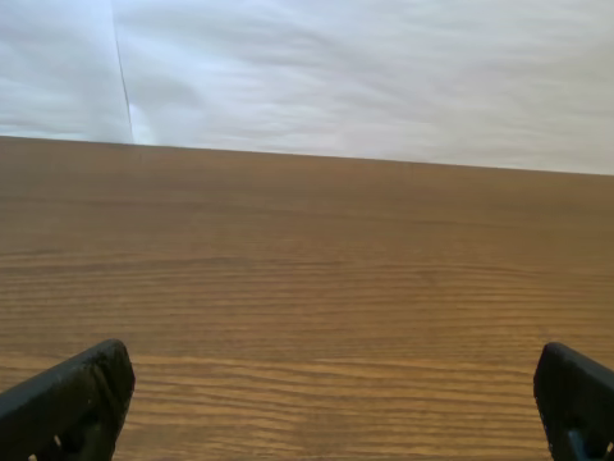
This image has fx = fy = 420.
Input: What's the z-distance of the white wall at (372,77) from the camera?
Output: Close to 569 mm.
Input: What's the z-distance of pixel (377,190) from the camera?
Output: Close to 555 mm.
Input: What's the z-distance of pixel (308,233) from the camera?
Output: Close to 456 mm.
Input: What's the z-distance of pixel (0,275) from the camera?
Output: Close to 373 mm.
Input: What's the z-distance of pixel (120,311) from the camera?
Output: Close to 345 mm.
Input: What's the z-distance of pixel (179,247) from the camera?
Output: Close to 423 mm.
